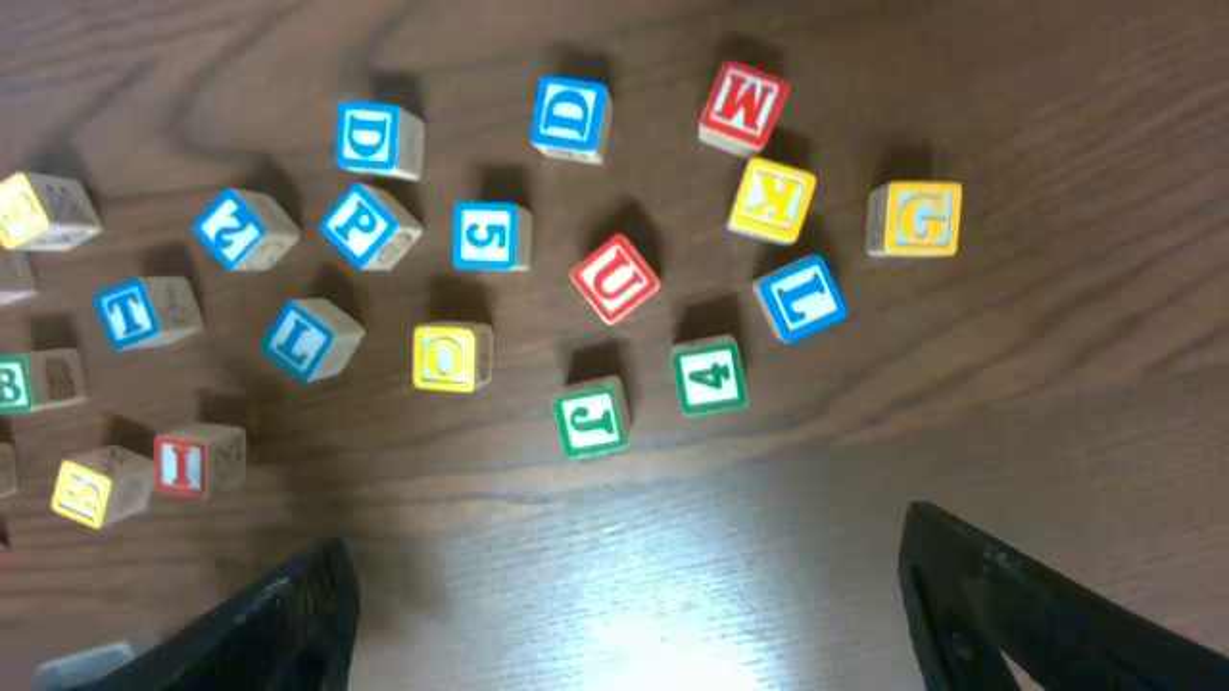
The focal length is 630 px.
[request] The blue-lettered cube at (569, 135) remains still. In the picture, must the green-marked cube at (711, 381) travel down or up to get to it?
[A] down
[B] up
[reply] [B]
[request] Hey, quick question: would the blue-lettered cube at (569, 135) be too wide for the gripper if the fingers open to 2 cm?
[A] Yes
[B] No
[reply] [A]
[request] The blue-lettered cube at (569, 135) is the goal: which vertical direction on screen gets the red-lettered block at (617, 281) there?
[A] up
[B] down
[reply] [A]
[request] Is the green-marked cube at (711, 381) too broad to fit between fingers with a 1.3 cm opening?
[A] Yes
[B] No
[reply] [A]
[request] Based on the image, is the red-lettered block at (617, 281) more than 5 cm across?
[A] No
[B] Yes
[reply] [A]
